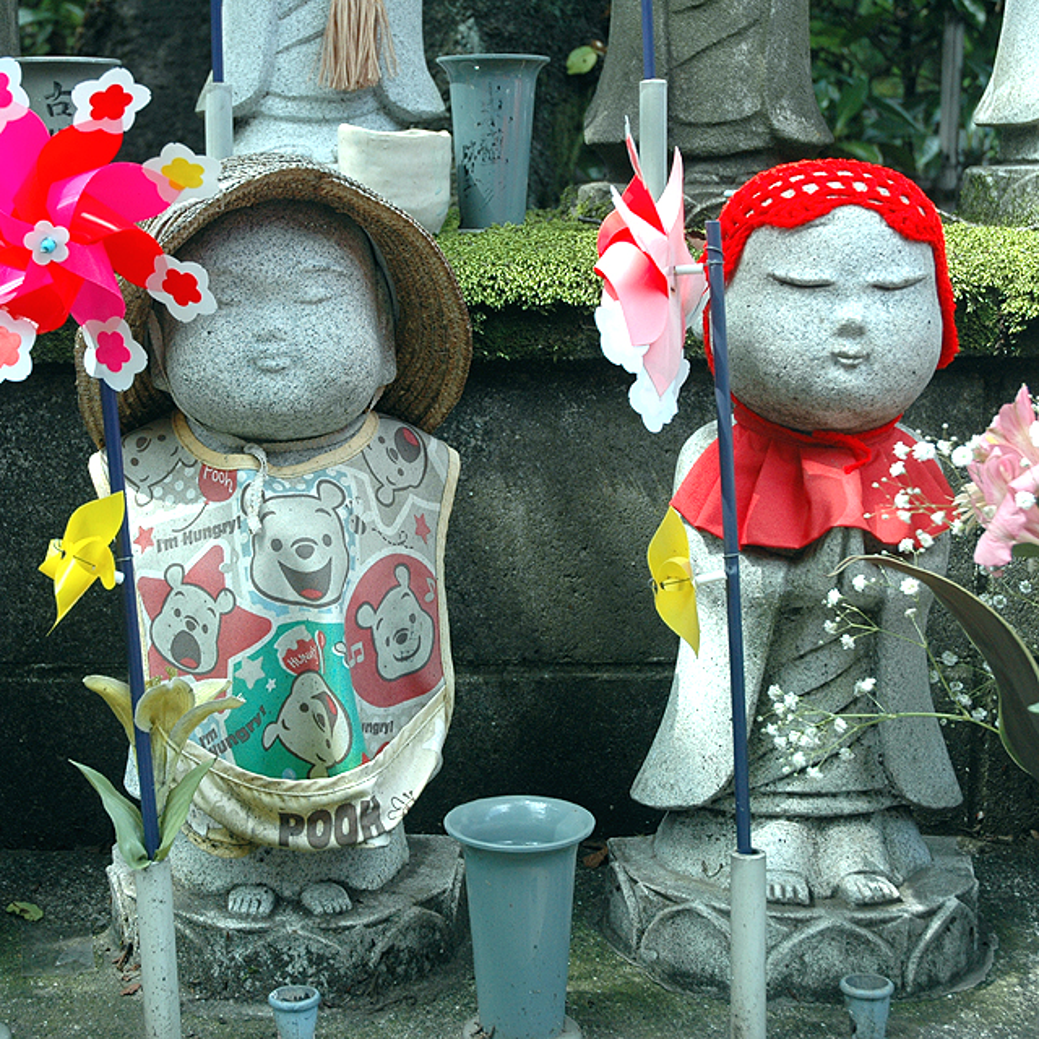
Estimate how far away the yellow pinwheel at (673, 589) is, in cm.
213.7
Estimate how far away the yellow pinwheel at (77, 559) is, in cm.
205.5
